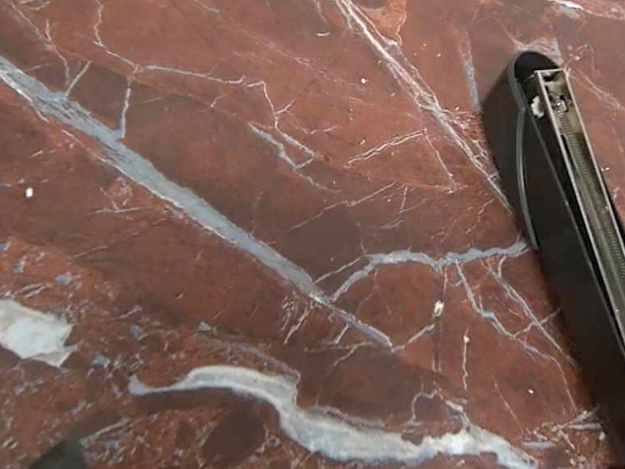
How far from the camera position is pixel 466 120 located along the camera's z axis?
0.696ft

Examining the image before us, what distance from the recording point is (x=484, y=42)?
0.740ft

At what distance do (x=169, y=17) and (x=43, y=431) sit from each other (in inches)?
5.02

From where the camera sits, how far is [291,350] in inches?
6.85

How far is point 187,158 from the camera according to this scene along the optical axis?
0.599ft

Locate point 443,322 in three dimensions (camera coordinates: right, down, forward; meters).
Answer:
(0.045, 0.026, 0.187)

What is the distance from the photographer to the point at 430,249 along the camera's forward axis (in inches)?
7.59

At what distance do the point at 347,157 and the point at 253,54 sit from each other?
0.164 feet

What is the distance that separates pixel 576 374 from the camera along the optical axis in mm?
192

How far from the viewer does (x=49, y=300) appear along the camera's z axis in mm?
163

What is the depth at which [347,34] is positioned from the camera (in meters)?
0.211

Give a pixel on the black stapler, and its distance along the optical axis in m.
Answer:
(578,214), 0.179 m

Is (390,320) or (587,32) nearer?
(390,320)

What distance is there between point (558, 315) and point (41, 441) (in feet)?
0.542

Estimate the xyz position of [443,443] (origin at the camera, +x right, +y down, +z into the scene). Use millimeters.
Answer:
(42, 59, 176)

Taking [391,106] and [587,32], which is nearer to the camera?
[391,106]

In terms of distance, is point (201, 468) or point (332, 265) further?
point (332, 265)

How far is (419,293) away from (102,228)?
102 millimetres
